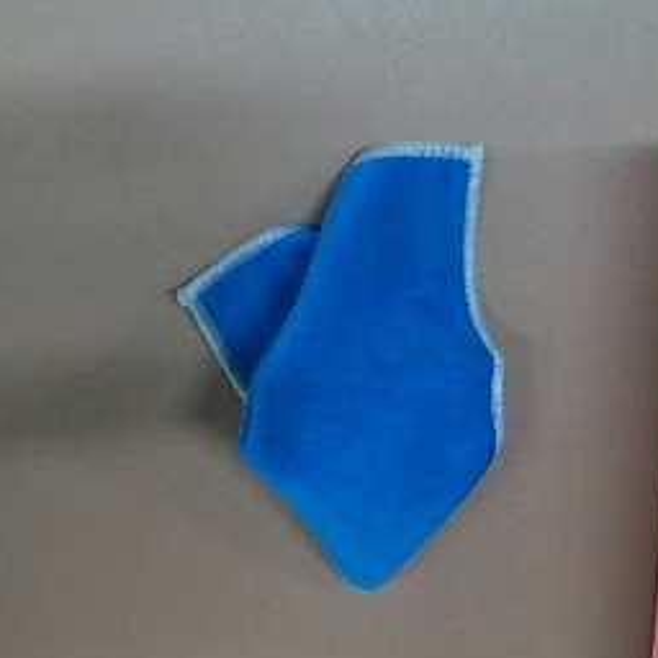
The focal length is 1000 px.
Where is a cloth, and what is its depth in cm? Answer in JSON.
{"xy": [363, 366], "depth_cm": 42.8}
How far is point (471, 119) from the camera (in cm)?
41.7
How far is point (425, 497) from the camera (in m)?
0.451
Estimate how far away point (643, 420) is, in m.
0.474
